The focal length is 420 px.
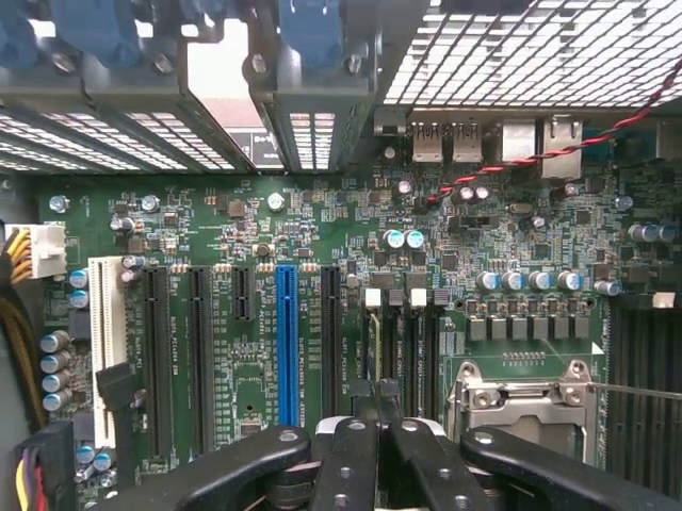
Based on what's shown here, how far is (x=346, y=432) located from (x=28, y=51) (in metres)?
0.108

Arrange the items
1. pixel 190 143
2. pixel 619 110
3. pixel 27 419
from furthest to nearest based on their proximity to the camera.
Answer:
pixel 27 419 > pixel 619 110 > pixel 190 143

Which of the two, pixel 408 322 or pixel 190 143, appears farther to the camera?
pixel 408 322

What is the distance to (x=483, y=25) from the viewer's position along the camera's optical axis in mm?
102

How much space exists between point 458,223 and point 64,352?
0.194 metres

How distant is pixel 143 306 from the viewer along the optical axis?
7.61 inches

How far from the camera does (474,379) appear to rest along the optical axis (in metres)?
0.207

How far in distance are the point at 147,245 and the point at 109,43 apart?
0.132m

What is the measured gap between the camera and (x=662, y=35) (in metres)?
0.109

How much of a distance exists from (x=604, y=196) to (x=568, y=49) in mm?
117

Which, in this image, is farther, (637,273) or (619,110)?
(637,273)

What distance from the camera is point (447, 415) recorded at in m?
0.207

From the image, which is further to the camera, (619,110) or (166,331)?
(166,331)

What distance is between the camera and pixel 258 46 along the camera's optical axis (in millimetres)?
89

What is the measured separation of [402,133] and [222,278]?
0.106 m

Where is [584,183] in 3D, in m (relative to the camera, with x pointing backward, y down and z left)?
(-0.206, -0.038, -0.121)

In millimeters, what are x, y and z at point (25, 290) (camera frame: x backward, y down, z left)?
(-183, 13, 139)

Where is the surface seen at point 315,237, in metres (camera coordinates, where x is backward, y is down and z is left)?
(-0.201, -0.011, 0.011)

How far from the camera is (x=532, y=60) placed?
0.123 metres

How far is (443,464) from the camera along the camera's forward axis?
87 mm

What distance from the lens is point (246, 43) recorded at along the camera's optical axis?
9.0 cm

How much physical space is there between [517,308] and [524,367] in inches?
1.21

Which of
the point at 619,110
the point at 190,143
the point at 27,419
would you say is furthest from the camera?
the point at 27,419
